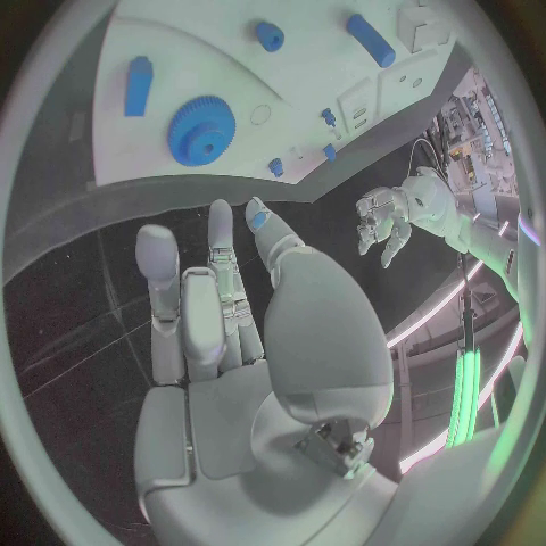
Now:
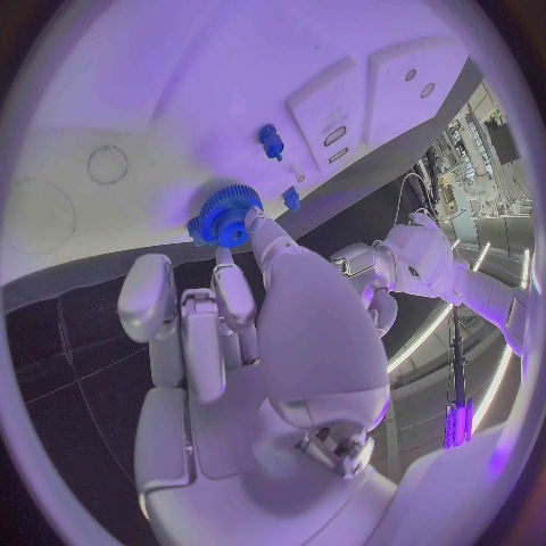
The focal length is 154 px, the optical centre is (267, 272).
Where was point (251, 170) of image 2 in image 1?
[313, 130]
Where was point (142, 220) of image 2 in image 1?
[251, 151]
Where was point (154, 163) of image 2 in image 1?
[277, 118]
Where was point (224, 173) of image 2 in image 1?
[301, 131]
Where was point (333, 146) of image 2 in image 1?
[358, 118]
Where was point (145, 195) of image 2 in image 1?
[263, 135]
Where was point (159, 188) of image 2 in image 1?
[271, 133]
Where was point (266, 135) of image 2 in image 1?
[326, 113]
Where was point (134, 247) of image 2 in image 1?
[233, 173]
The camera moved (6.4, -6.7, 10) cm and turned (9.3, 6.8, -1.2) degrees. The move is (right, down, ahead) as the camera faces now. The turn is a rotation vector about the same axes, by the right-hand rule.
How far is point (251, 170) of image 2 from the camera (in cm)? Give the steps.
Same point in image 1: (313, 130)
Lens distortion: too large to triangulate
Estimated depth ≈ 12.7 cm
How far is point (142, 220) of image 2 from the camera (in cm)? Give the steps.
Same point in image 1: (251, 151)
Lens distortion: too large to triangulate
Estimated depth ≈ 10.2 cm
